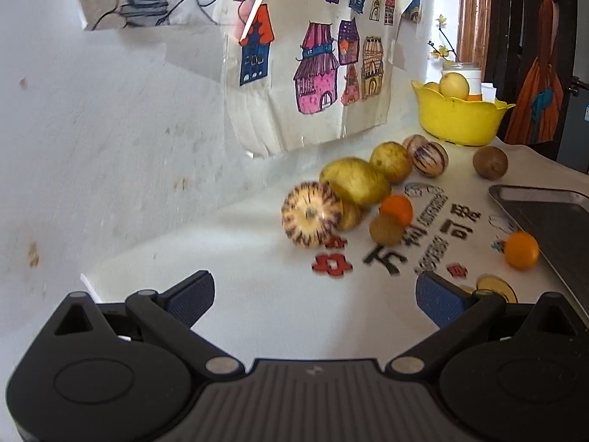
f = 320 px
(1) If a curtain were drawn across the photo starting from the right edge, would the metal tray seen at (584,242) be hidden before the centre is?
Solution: yes
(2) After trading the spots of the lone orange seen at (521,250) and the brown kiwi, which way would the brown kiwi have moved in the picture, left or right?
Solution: right
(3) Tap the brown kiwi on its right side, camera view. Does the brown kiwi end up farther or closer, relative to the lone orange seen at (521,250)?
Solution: farther
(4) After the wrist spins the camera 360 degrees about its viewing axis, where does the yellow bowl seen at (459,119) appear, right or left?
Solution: right
